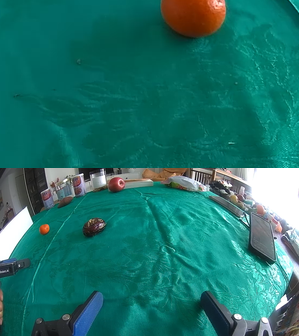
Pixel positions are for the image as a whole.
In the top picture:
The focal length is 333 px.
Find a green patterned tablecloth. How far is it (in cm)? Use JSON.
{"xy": [178, 141], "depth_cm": 13.5}
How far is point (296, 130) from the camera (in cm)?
13.7
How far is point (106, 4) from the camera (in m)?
0.19
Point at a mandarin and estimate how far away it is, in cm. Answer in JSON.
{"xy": [193, 7], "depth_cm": 15.5}
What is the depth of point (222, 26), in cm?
17.6
